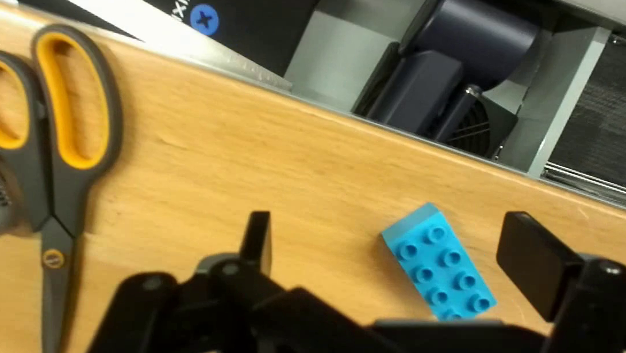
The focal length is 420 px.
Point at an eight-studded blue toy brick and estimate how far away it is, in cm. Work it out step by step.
Pixel: (425, 246)
Edges: (413, 284), (464, 251)
Size in pixels = √((464 − 413)² + (284 − 251)²) = 61 px
Actual size ≈ 3.1 cm
Distance from the camera = focal length × actual size / size in pixels = 420 × 3.1 / 61 = 21.3 cm
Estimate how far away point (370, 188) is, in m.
0.224
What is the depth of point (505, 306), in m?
0.249
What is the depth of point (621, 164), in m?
1.290
